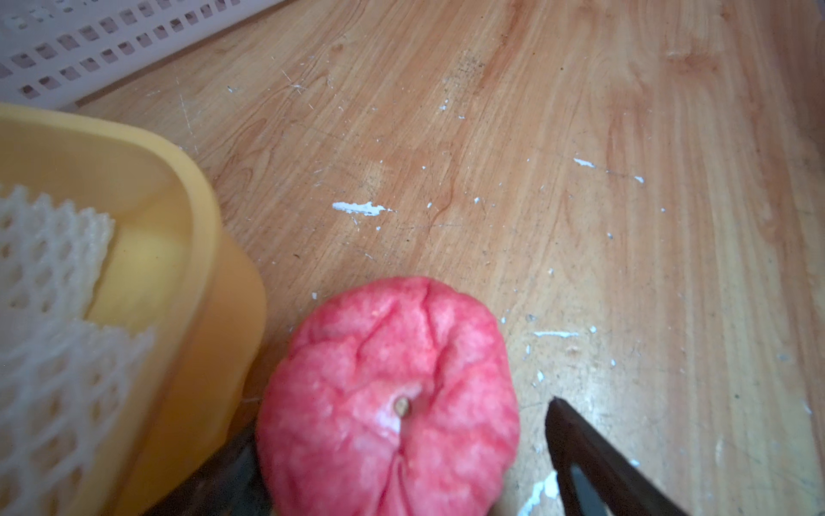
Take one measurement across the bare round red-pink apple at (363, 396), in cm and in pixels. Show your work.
Actual size: about 6.7 cm
Endpoints: (264, 396), (515, 396)
Apparent size = 515 - 264 = 251 px
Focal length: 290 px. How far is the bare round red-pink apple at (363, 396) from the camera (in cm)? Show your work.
Distance = focal length * actual size / apparent size = 290 * 6.7 / 251 = 7.7 cm
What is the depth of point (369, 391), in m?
0.074
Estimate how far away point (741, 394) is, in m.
0.128
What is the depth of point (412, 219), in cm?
15.8
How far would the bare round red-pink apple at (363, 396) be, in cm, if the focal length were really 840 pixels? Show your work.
Distance = focal length * actual size / apparent size = 840 * 6.7 / 251 = 22.4 cm
